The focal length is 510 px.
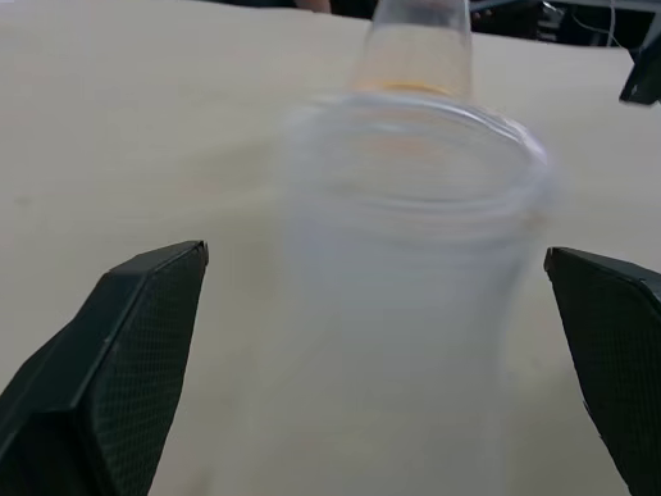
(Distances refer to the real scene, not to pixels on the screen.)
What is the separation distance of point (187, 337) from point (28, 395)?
0.110 feet

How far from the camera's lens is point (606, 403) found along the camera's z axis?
0.08 m

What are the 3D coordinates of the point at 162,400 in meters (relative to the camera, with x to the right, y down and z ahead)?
(-0.025, 0.023, 0.077)

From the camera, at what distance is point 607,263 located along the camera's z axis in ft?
0.28

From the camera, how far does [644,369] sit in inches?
2.72

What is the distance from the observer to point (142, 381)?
70 millimetres

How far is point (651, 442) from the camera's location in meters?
0.07

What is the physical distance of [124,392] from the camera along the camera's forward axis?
65mm

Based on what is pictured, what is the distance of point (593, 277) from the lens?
0.09 metres

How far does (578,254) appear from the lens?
0.09 meters

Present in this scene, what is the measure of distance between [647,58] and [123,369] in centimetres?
21.7

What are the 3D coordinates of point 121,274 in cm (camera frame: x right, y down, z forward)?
(-3.1, 0.4, 7.6)

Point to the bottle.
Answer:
(418, 28)
